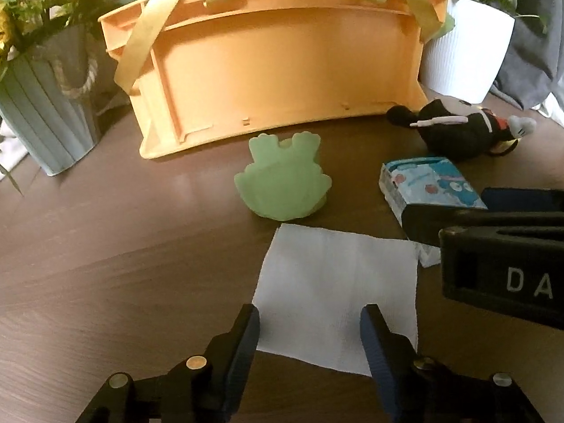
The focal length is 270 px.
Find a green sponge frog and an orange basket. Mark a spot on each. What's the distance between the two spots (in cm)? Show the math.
Green sponge frog: pixel (284, 182), depth ~ 15.0 cm
Orange basket: pixel (277, 68), depth ~ 18.9 cm
Gap across the image ~ 10.7 cm
Depth gap = 18.9 - 15.0 = 3.9 cm
Straight-line distance = sqrt(gap across the image**2 + depth gap**2) = sqrt(10.7**2 + 3.9**2) = 11.4 cm
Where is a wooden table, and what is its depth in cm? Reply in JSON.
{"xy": [90, 278], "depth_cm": 14.2}
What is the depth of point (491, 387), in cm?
6.0
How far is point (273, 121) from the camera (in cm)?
21.8
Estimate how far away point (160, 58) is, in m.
0.145
